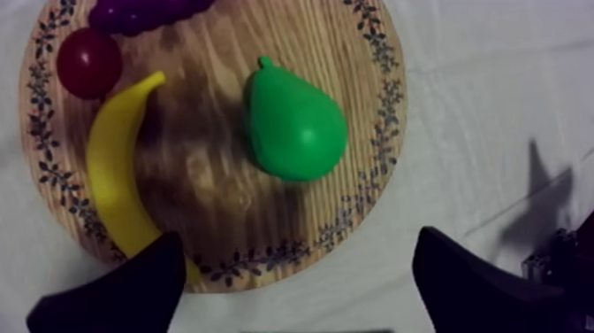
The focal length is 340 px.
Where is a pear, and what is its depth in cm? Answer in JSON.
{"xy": [298, 121], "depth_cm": 21.0}
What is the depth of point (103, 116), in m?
0.208
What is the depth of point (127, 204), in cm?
21.0
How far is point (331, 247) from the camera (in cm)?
27.6
